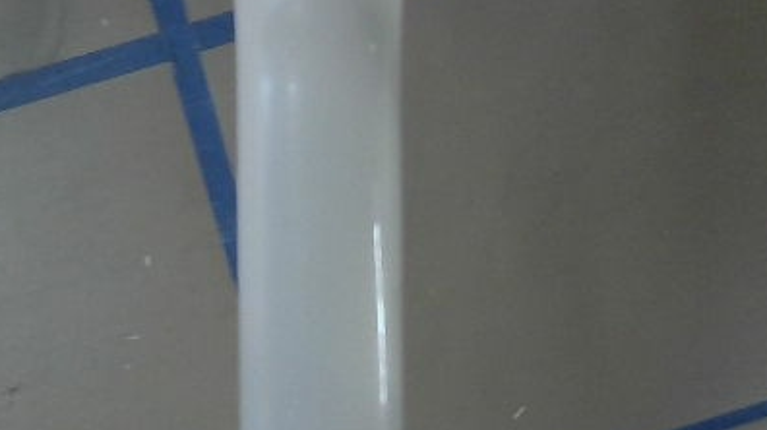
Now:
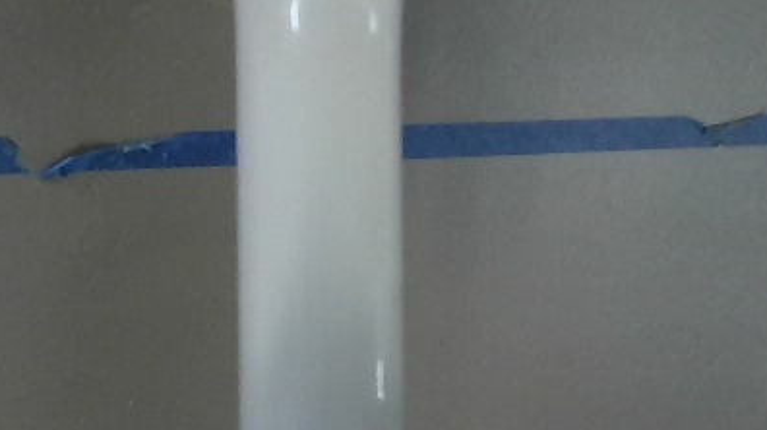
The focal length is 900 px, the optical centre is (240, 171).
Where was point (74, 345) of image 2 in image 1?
[689, 52]
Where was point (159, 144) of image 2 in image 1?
out of view
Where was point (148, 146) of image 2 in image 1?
out of view
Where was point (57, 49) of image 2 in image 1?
out of view
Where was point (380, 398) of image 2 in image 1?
moved
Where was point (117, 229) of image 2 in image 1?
out of view
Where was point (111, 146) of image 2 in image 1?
out of view
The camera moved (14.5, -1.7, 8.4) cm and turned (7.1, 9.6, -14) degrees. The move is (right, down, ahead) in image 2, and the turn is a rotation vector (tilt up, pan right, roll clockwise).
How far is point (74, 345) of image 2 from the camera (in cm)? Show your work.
Match in image 1: (689, 52)
Lens distortion: small
Corrected for the turn = (689, 52) rotated by (-7.1, -9.6, 14) degrees = (515, 254)
Parallax in x = 515 - 74 = 441 px
Pixels from centre = 515 - 240 = 275 px
Depth = (focal length × move right - pixels from centre × move ahead) / parallax = (900 × 14.5 - 275 × 8.4) / 441 = (13050 - 2310) / 441 = 10740 / 441 = 24.4 cm
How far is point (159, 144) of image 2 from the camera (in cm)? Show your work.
Match in image 1: out of view, so can't triangulate
Depth by eye ≈ 22.5 cm
